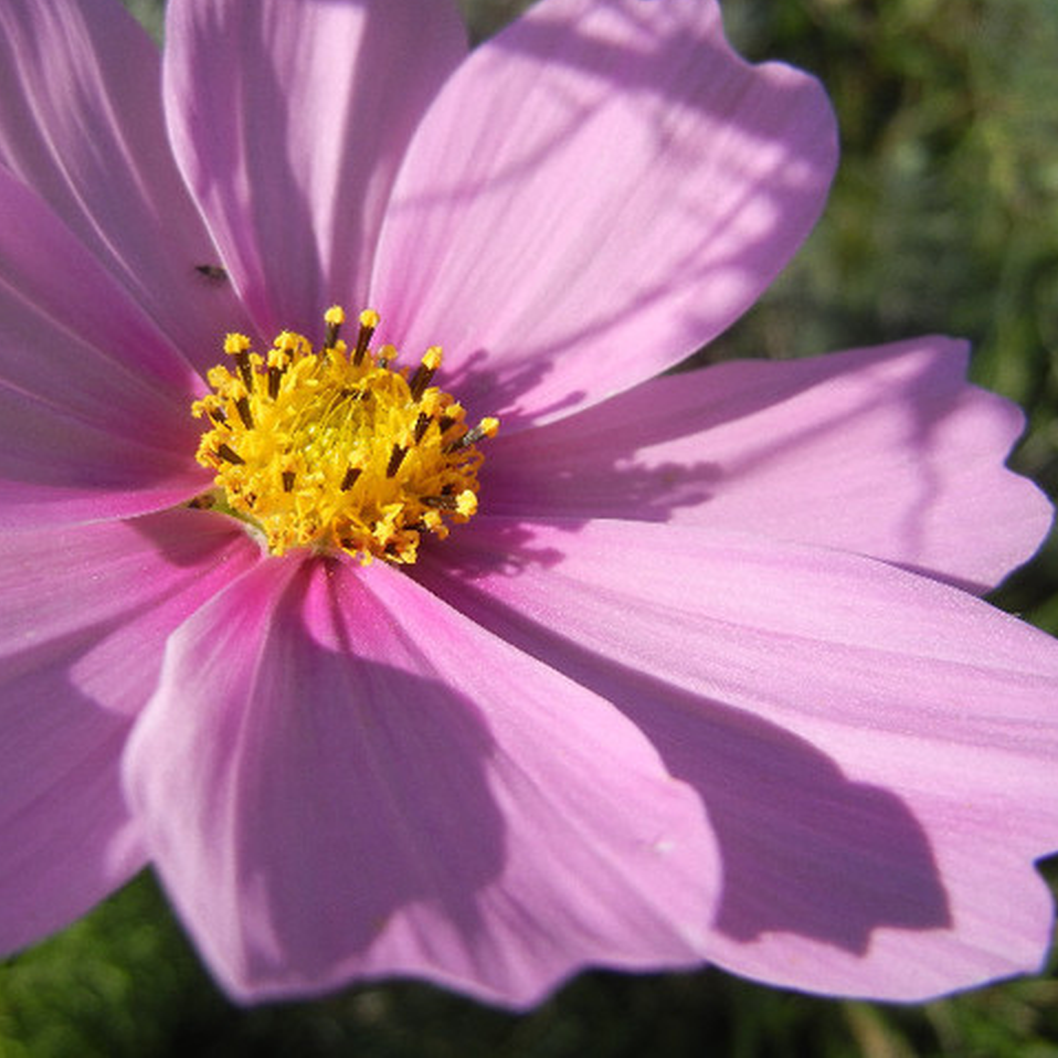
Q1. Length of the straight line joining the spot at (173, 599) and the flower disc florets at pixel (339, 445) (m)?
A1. 0.013 meters

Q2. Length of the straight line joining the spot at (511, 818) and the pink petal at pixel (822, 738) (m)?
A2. 0.016 meters

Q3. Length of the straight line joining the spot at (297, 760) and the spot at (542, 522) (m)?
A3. 0.023 meters

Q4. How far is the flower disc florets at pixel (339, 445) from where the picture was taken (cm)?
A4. 10.4 centimeters

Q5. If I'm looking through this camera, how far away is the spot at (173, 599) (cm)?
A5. 9.6 centimeters

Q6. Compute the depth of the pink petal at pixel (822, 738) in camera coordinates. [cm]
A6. 9.5 centimeters

